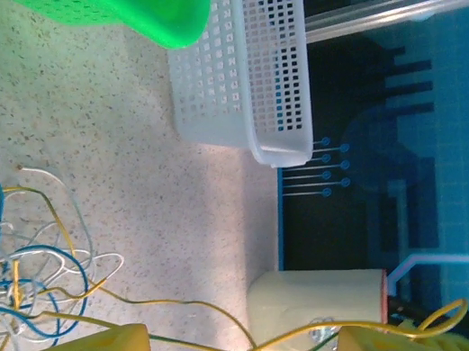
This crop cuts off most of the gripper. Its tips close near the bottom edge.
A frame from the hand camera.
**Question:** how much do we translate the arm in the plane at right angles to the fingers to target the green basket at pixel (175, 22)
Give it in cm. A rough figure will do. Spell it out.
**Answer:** left: five centimetres, then up: eight centimetres

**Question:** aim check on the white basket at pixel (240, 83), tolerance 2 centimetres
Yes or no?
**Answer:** no

